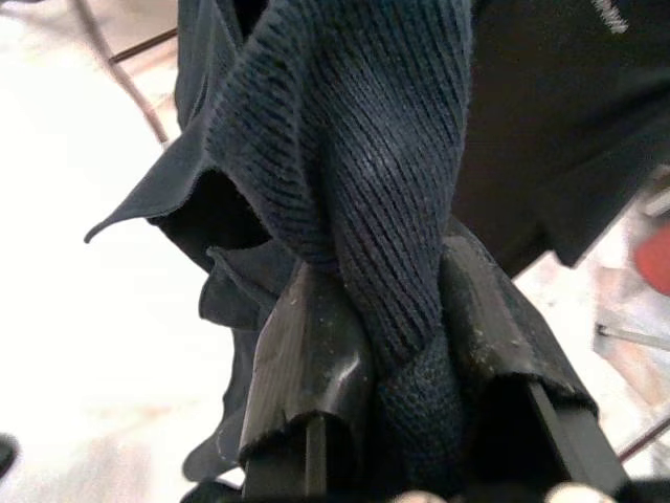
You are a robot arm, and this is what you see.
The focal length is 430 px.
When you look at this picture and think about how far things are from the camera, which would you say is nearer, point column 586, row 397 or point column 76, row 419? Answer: point column 586, row 397
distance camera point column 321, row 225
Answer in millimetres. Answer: 60 mm
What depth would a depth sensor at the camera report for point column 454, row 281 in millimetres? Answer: 63 mm
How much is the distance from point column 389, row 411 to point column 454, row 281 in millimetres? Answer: 21 mm
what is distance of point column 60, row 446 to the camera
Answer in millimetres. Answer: 684 mm
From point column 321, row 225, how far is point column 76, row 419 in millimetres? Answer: 837 mm
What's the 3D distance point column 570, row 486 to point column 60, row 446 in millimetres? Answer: 841 mm
